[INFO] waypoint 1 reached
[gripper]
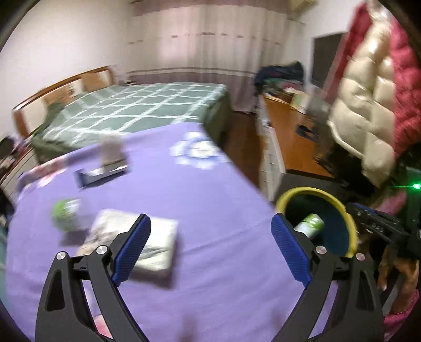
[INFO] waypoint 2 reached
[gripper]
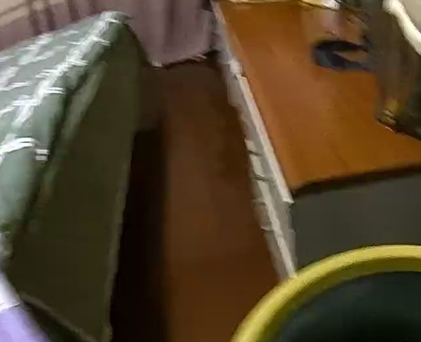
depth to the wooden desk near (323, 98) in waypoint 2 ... 0.748 m.
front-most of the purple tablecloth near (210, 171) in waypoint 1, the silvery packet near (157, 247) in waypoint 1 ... The silvery packet.
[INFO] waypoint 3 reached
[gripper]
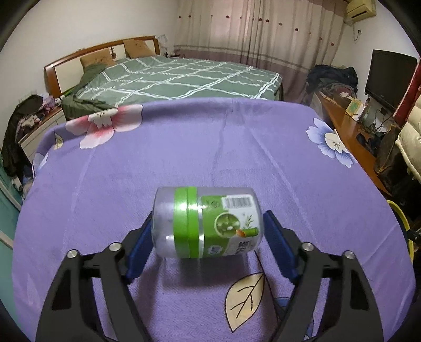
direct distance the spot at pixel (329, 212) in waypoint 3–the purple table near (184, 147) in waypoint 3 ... 0.206 m.
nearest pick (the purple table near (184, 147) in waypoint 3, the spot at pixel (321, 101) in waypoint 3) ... The purple table near (184, 147) in waypoint 3.
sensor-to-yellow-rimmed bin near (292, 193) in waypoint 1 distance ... 0.351 m.
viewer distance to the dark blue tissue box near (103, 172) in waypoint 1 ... 0.291 m.
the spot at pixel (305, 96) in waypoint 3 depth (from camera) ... 2.106 m.
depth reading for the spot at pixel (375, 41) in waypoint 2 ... 0.663 m.
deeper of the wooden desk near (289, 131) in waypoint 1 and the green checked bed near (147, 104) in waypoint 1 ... The green checked bed.
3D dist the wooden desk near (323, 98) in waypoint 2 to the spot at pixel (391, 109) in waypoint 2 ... 0.165 m.
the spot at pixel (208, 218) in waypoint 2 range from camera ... 1.426 m.
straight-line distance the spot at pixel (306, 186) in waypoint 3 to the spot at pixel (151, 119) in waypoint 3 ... 0.258 m.
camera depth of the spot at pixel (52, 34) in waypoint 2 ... 1.904 m.
